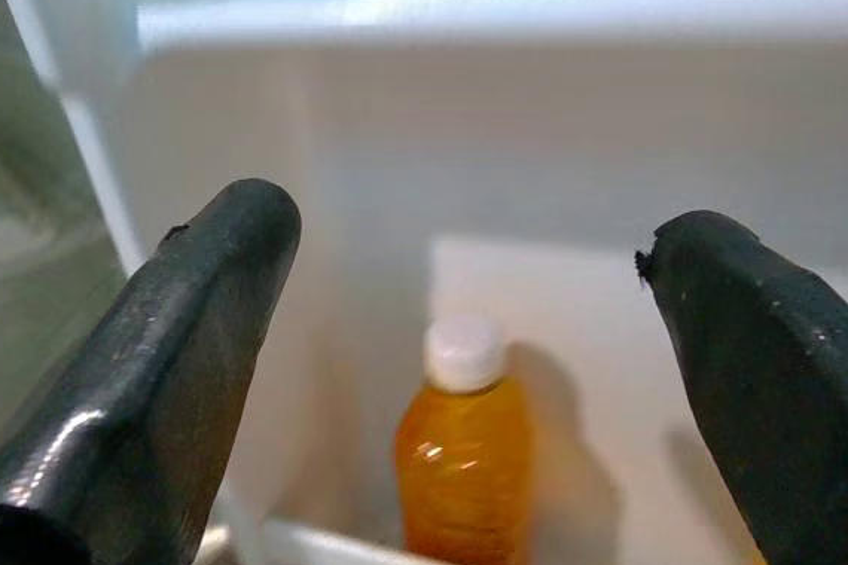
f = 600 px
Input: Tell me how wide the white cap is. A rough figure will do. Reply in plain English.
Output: To fit around the white cap, the fingers should spread 32 mm.
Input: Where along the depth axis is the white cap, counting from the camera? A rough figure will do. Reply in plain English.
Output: The image puts the white cap at a depth of 229 mm.
